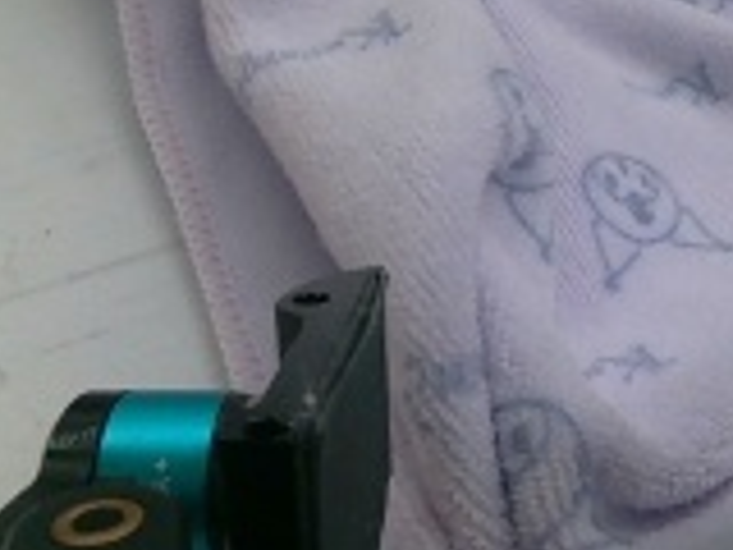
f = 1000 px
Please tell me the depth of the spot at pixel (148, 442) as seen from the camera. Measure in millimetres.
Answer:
79 millimetres
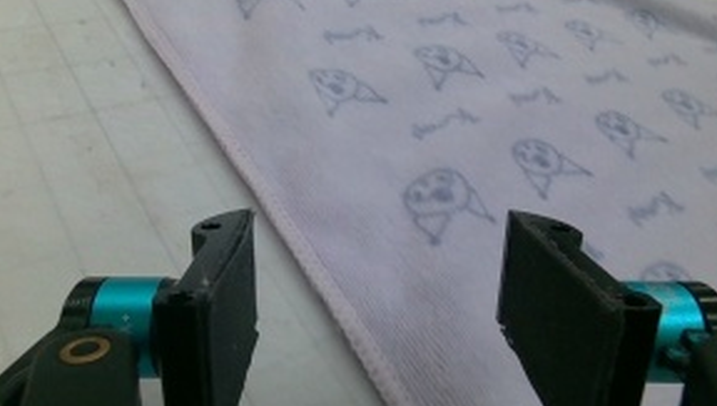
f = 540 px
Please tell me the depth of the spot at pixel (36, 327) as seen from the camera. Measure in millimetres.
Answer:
111 millimetres
